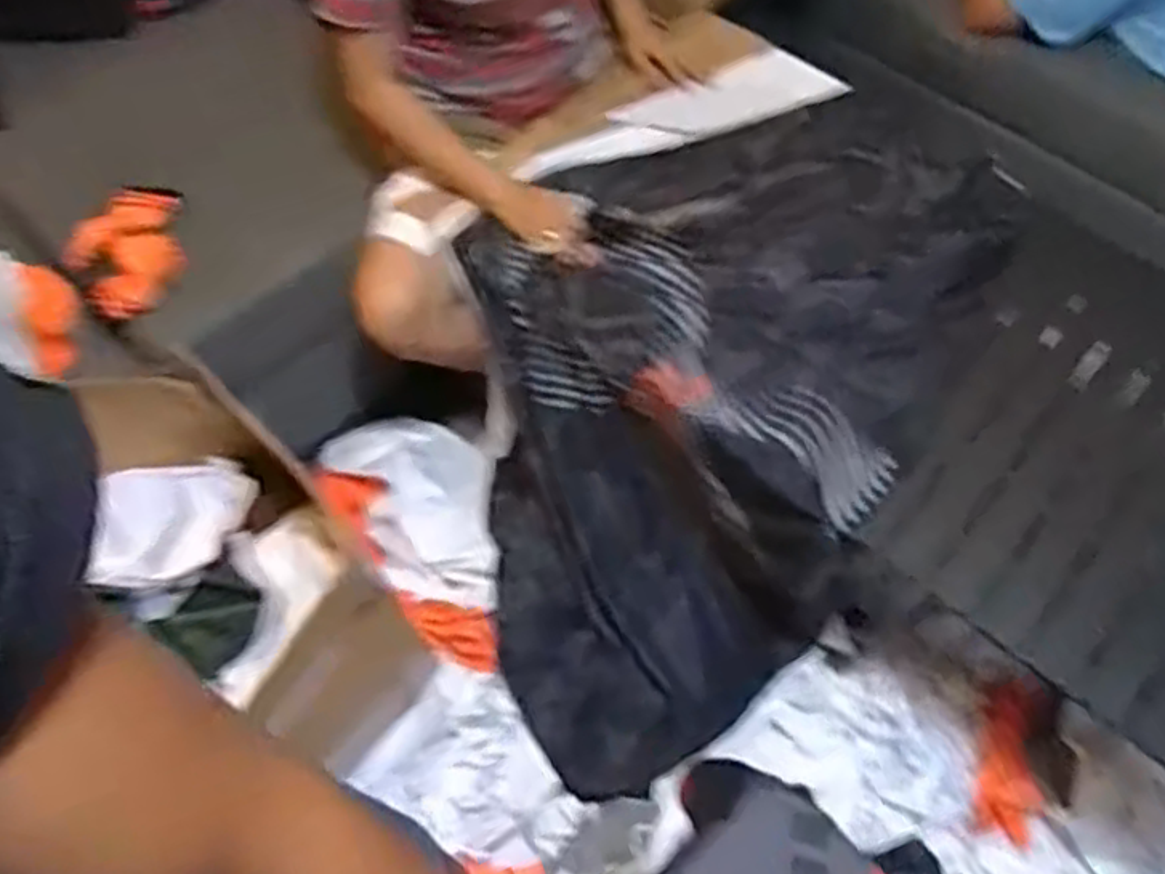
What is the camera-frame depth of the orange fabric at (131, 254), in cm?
127.1
